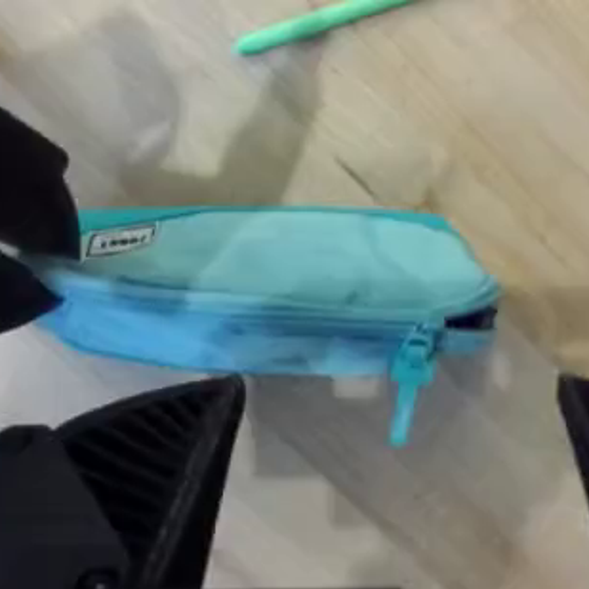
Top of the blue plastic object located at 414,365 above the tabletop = 0.094m
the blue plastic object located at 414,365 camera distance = 0.304m
